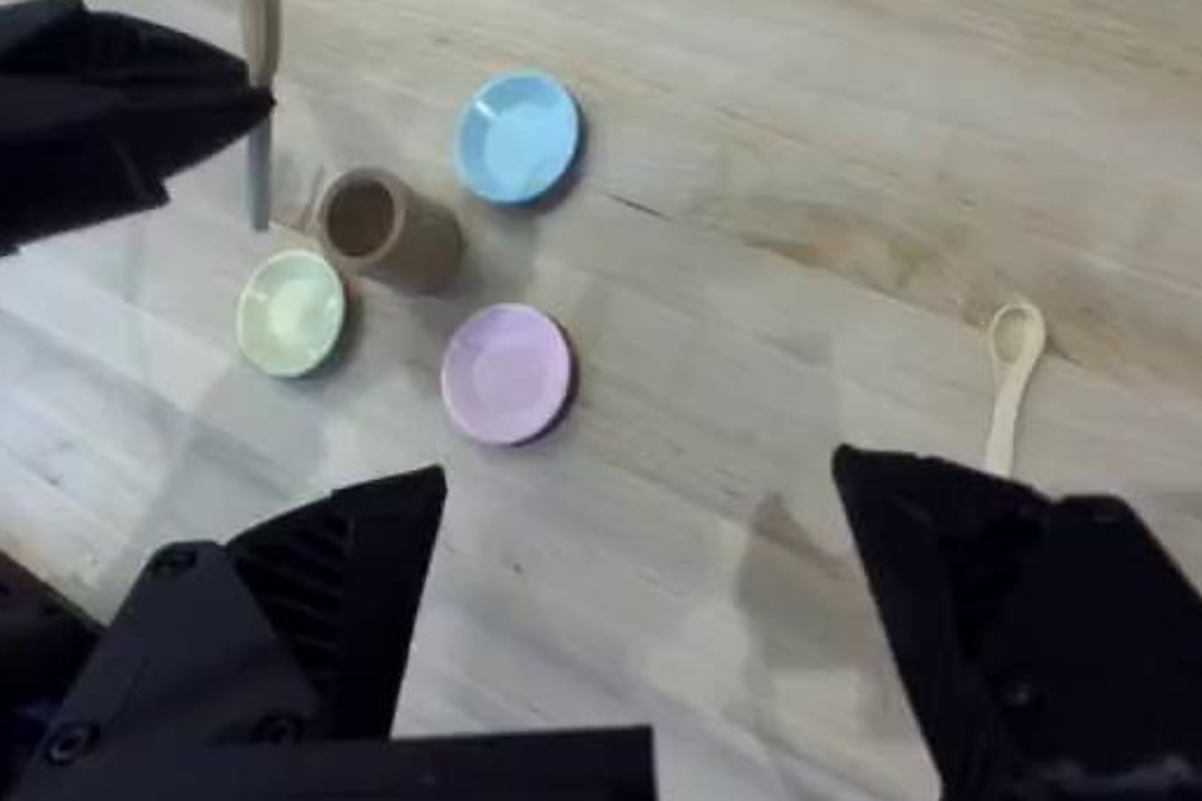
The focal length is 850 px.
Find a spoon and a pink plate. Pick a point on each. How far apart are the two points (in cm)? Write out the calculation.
Spoon: pixel (1009, 385), depth ≈ 39.8 cm
Pink plate: pixel (506, 369), depth ≈ 48.0 cm
Offset across the image ≈ 24.7 cm
Depth offset = 48.0 − 39.8 = 8.2 cm
Total distance = √(offset across the image² + depth offset²) = √(24.7² + 8.2²) = 26.0 cm
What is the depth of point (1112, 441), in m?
0.385
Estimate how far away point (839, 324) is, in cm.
43.1
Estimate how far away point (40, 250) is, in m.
0.620
